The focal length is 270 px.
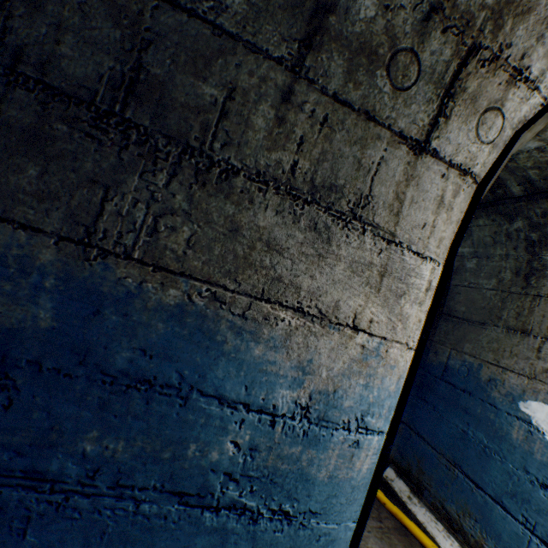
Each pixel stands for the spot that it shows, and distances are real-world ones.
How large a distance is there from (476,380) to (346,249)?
99.0 inches

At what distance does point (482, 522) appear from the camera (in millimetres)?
2139

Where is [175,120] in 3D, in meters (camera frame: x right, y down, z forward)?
(-0.27, -0.42, 0.75)

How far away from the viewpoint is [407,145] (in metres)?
0.93

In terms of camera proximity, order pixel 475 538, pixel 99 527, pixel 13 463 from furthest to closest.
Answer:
pixel 475 538, pixel 99 527, pixel 13 463

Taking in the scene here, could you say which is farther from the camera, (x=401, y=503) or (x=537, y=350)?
(x=401, y=503)

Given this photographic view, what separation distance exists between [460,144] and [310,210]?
1.97ft

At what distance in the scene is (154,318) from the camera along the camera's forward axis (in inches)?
30.5

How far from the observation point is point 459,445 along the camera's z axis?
2471 millimetres

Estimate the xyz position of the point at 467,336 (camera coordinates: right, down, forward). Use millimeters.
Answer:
(1921, 626, 2727)

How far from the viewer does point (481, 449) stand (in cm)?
230

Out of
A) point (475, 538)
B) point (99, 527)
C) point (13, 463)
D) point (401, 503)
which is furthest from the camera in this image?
point (401, 503)

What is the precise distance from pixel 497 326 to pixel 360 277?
2.39 m

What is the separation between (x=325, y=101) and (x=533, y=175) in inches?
84.6

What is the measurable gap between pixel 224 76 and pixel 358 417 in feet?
3.82

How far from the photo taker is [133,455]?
31.0 inches

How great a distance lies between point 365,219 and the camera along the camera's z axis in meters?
0.92

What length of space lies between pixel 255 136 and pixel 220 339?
0.61 meters

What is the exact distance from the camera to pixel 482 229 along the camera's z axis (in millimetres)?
2688

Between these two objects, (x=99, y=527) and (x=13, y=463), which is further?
(x=99, y=527)

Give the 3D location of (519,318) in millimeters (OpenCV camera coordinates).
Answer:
(2112, 380, 2359)

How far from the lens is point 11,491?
72cm

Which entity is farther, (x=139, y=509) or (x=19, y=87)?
(x=139, y=509)
